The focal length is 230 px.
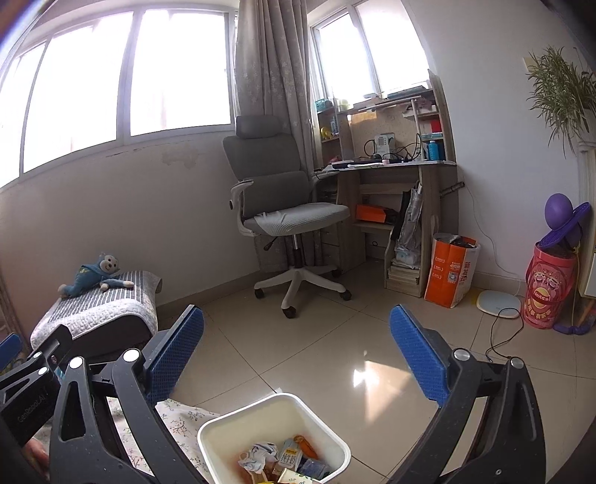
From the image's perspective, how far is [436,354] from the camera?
69 mm

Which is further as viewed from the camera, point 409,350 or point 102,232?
point 102,232

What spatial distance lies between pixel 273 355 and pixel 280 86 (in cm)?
157.4

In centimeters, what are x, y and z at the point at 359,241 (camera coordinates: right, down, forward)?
(43.2, -1.8, 159.7)

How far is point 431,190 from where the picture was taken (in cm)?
98.1

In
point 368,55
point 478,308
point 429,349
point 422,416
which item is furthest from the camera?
point 368,55

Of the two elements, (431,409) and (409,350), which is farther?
(431,409)

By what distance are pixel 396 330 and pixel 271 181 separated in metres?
1.229

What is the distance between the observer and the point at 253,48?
1.106m

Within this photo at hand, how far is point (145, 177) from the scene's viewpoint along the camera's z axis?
103.3 centimetres

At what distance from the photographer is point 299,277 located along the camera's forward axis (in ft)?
4.200

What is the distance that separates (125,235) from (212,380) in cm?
88.6

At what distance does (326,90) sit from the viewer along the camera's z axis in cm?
167.3

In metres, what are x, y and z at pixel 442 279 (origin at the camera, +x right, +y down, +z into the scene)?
(0.684, 0.168, 0.933)

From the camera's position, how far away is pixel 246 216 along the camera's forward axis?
123.8 cm

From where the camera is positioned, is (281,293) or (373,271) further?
(373,271)

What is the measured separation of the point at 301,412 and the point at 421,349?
402mm

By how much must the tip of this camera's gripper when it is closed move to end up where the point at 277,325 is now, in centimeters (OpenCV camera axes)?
(-10.0, 35.8, 92.4)

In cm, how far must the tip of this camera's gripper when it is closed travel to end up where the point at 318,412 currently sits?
65.0

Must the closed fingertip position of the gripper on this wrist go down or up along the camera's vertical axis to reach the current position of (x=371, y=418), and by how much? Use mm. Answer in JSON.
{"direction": "down", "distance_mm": 475}

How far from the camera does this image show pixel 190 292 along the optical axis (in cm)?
128.9

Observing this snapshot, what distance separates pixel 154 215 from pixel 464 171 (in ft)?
5.570

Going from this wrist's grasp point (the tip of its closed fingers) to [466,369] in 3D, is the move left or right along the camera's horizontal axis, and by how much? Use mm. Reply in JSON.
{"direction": "right", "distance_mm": 58}

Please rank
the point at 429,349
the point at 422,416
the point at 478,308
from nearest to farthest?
the point at 429,349, the point at 422,416, the point at 478,308

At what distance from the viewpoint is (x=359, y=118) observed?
1.489m

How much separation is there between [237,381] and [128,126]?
138.5cm

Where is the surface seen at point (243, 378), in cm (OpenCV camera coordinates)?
(-20.3, 50.0, 73.2)
